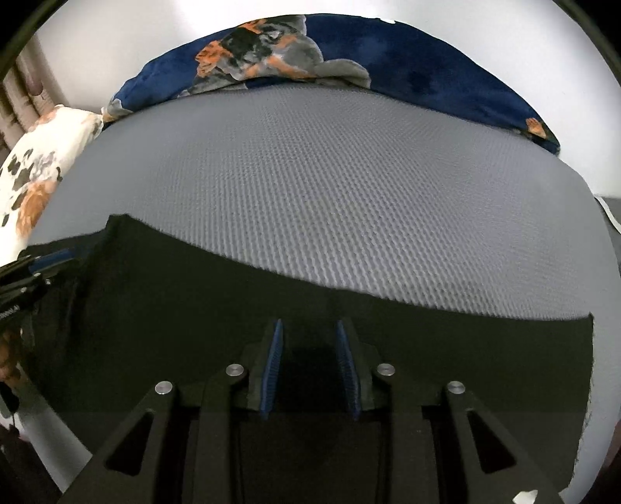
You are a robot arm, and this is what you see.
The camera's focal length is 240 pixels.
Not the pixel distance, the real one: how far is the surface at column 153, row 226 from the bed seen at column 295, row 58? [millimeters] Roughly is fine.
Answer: 286
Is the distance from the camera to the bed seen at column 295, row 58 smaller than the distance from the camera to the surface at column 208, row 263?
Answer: No
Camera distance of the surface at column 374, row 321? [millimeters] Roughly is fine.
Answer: 136
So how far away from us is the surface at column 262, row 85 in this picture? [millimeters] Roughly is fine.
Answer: 306
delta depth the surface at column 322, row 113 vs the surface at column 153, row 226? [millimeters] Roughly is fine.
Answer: 60
